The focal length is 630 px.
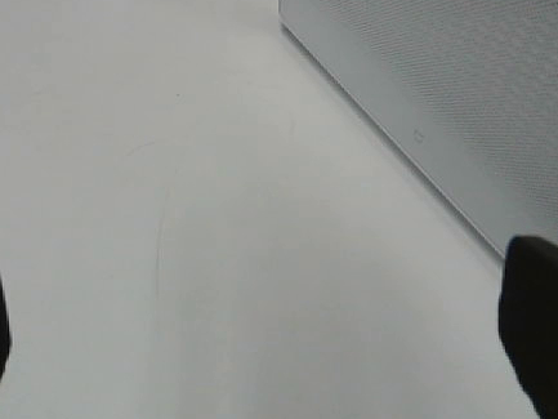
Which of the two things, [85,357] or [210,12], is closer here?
[85,357]

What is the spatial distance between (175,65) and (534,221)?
29.7 cm

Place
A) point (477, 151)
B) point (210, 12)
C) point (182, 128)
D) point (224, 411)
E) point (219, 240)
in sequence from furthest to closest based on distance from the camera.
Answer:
point (210, 12) → point (182, 128) → point (219, 240) → point (477, 151) → point (224, 411)

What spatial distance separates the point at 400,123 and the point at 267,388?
200 mm

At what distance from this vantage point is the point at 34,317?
0.383 metres

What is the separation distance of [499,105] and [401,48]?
0.271 feet

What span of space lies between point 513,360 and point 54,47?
48.7 centimetres

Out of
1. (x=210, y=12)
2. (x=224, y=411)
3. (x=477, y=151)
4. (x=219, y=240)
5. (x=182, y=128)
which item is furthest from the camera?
(x=210, y=12)

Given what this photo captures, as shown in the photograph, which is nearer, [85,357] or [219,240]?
[85,357]

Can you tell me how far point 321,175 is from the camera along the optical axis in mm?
452

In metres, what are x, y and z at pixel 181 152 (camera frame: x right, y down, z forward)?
(-0.071, -0.041, 0.459)

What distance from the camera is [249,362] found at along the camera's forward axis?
37.3cm

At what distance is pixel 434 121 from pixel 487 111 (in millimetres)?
51

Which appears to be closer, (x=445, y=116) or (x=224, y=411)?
(x=224, y=411)

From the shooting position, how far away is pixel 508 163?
36.5 centimetres

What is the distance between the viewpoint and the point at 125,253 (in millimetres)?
410

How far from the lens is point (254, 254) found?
41.3 centimetres

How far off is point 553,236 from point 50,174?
0.324 m

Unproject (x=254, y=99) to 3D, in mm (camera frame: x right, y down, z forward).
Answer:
(-19, -86, 492)

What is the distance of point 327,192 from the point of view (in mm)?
443

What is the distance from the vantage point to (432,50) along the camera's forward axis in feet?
1.245

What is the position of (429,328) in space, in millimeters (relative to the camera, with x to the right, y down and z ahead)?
(89, 69, 389)

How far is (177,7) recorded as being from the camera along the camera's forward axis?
55.5 cm
